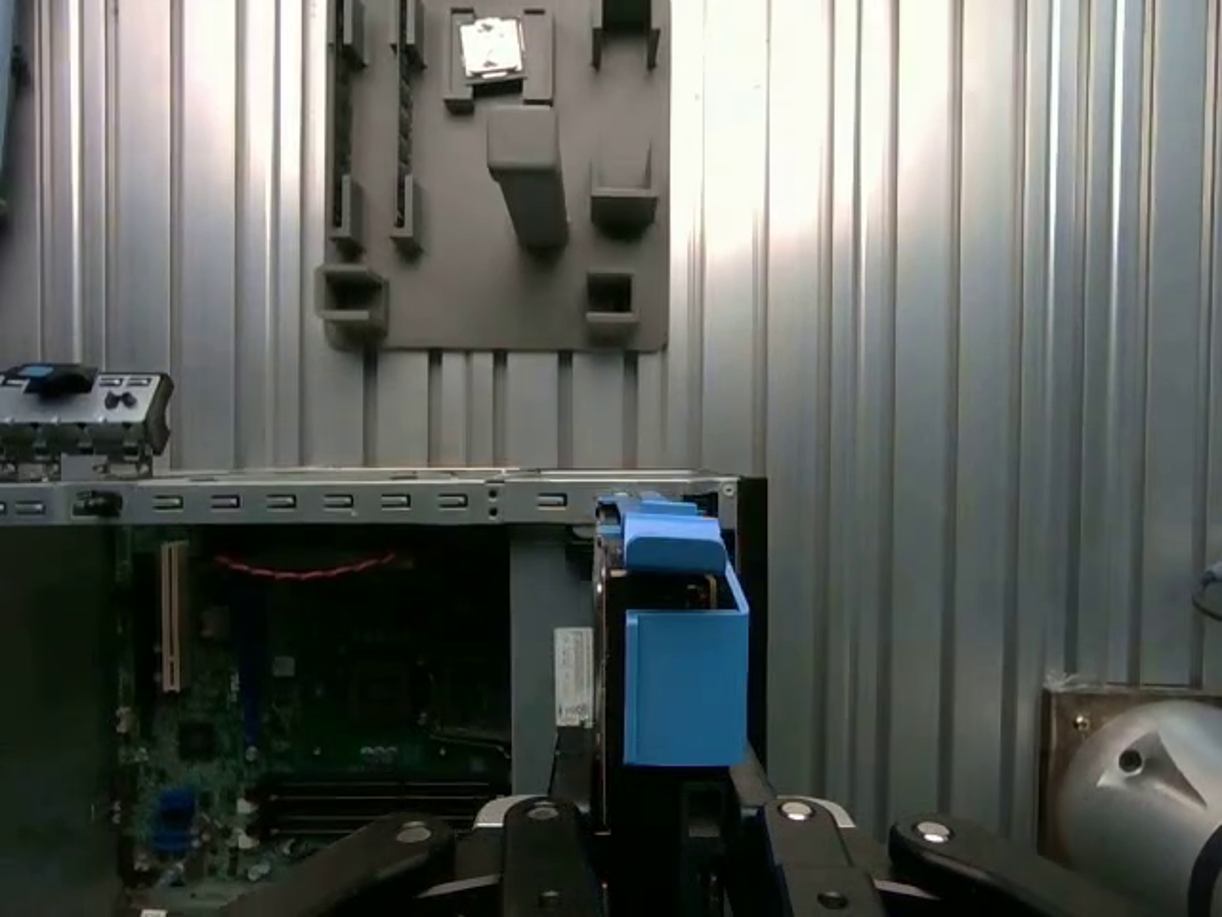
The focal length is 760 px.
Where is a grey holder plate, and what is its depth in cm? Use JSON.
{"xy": [426, 268], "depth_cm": 45.4}
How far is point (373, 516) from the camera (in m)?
0.289
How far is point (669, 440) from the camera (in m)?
0.464
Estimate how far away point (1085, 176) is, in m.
0.467
